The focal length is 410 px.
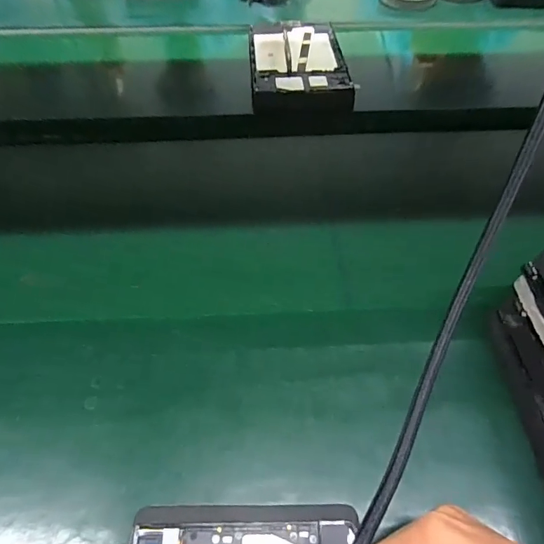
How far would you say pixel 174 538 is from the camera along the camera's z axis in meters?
0.270

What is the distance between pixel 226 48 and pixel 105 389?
1255 millimetres

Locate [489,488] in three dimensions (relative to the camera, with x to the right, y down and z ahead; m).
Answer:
(0.170, 0.170, 0.318)

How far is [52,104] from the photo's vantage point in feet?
3.863

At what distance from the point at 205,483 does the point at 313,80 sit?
0.565m

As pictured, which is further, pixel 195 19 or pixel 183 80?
pixel 183 80

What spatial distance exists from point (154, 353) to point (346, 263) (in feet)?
0.729

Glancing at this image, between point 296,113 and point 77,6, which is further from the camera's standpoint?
point 77,6

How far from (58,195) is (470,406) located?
0.786 meters

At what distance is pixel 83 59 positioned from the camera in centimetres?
114.2

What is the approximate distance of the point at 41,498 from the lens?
1.020 ft

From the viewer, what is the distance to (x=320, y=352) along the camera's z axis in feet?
1.224

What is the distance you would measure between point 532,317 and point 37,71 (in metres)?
1.278

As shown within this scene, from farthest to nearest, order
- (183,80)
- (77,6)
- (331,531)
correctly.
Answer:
(183,80) → (77,6) → (331,531)

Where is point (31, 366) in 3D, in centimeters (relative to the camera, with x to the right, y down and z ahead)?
(-21.9, 8.6, 36.9)

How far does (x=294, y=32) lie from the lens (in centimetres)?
71.6

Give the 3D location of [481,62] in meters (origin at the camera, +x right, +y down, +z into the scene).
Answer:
(0.561, -0.561, 1.089)

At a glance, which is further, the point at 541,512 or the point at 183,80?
the point at 183,80

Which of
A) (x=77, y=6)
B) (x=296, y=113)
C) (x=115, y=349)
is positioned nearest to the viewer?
(x=115, y=349)

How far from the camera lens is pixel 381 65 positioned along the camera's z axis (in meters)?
1.026

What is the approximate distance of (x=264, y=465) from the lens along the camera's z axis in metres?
0.325

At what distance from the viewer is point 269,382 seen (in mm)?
363

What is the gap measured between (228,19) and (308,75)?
28.02 inches
